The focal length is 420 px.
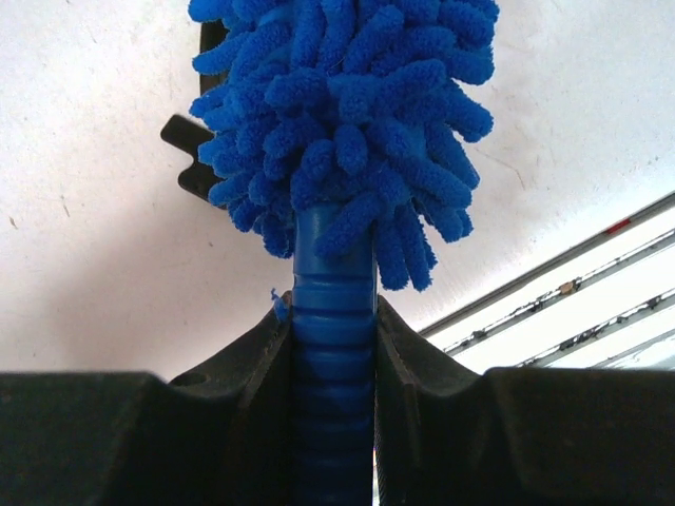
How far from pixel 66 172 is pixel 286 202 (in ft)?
0.94

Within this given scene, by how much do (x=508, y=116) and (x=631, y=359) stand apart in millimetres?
157

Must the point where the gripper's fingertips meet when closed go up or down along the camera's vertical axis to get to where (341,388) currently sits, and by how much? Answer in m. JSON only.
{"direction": "down", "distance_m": 0.019}

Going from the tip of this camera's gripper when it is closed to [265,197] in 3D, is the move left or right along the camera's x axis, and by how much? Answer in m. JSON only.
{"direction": "left", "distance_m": 0.018}

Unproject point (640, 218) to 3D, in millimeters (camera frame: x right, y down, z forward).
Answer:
(169, -19, 228)

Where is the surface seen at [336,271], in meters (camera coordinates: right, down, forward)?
(0.000, 0.005, 0.114)

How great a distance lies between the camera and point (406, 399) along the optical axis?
0.06m

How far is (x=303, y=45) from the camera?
0.11 m

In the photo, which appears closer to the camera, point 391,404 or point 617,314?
point 391,404

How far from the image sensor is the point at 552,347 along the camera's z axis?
0.25 metres

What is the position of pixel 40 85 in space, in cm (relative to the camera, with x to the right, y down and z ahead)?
(-23.2, -13.0, 32.0)

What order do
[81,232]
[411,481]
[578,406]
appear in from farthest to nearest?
[81,232]
[411,481]
[578,406]

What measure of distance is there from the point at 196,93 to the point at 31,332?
246 mm

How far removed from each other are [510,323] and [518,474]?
23.6 centimetres

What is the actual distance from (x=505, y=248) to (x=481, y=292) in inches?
1.19

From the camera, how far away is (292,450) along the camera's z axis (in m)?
0.12

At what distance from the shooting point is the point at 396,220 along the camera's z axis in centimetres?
11.7

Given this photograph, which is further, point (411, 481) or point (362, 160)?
point (362, 160)

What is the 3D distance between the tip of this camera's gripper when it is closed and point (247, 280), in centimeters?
15.4

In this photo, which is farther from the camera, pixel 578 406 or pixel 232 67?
pixel 232 67

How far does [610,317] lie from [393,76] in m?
0.21

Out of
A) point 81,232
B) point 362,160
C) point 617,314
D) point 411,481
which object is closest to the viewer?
point 411,481

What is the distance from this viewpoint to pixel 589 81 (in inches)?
8.98

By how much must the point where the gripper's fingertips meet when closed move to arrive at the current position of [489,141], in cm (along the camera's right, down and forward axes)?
(9.2, -8.3, 9.4)

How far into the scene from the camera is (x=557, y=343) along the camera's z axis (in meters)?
0.25

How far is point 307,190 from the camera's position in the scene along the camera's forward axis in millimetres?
109

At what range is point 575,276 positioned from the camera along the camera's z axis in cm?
24.0
